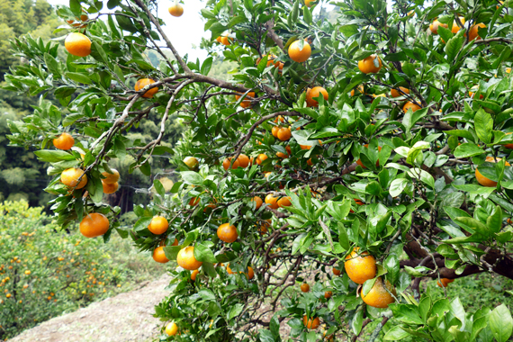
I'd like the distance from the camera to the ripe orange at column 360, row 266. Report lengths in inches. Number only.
27.4
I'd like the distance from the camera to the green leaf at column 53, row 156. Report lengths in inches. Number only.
32.4
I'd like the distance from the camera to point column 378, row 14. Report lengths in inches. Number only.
41.0
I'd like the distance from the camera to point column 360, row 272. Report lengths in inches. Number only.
27.4
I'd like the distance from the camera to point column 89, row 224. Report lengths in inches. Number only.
38.0
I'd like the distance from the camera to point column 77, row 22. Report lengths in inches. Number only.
43.0
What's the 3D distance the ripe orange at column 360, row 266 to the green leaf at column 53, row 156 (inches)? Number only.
31.6
